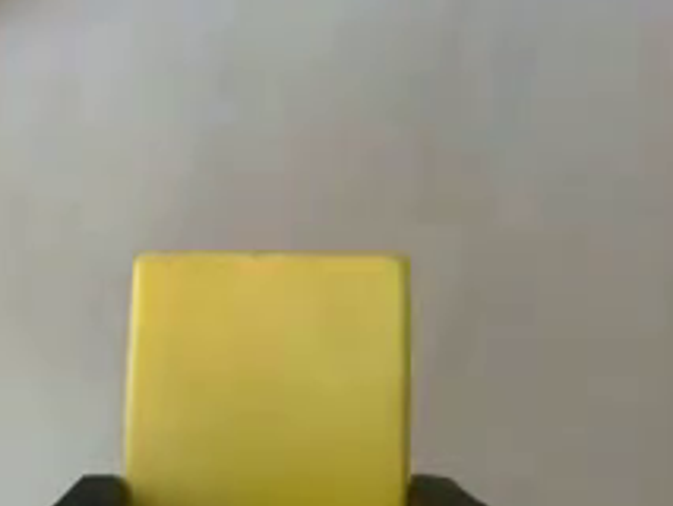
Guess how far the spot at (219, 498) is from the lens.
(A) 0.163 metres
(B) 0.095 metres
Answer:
(B) 0.095 metres
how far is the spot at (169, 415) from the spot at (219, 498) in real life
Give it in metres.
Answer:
0.009 metres
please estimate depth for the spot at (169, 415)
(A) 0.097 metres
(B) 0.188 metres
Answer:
(A) 0.097 metres
